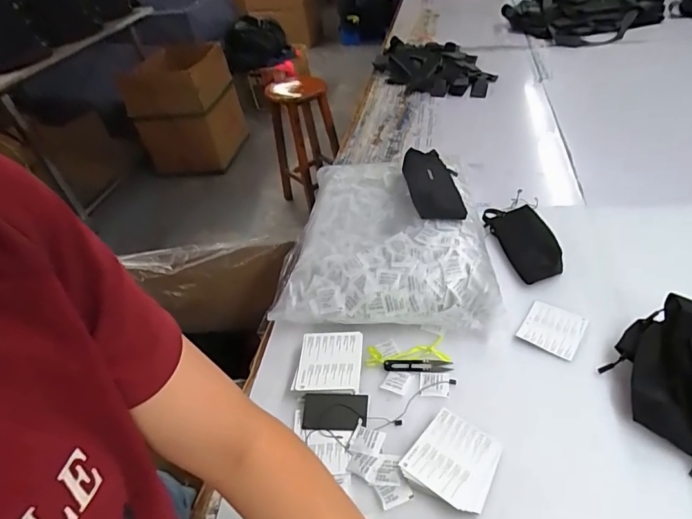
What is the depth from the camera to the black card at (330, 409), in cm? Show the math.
Edge pixels: (302, 411), (367, 413)
Actual size across the view ≈ 9.0 cm
Apparent size = sqrt((367 - 302)^2 + (413 - 411)^2) = 65 px
Focal length ≈ 450 px
Depth = focal length * actual size / apparent size = 450 * 9.0 / 65 = 62.3 cm
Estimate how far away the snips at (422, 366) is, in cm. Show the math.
Edge pixels: (383, 366), (452, 366)
Actual size across the view ≈ 10.6 cm
Apparent size = 452 - 383 = 69 px
Depth = focal length * actual size / apparent size = 450 * 10.6 / 69 = 69.1 cm
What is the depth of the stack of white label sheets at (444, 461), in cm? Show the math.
Edge pixels: (400, 459), (482, 510)
Actual size across the view ≈ 12.2 cm
Apparent size = sqrt((482 - 400)^2 + (510 - 459)^2) = 97 px
Depth = focal length * actual size / apparent size = 450 * 12.2 / 97 = 56.6 cm
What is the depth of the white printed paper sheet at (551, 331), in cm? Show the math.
Edge pixels: (525, 317), (580, 343)
Actual size across the view ≈ 9.9 cm
Apparent size = sqrt((580 - 525)^2 + (343 - 317)^2) = 61 px
Depth = focal length * actual size / apparent size = 450 * 9.9 / 61 = 73.0 cm
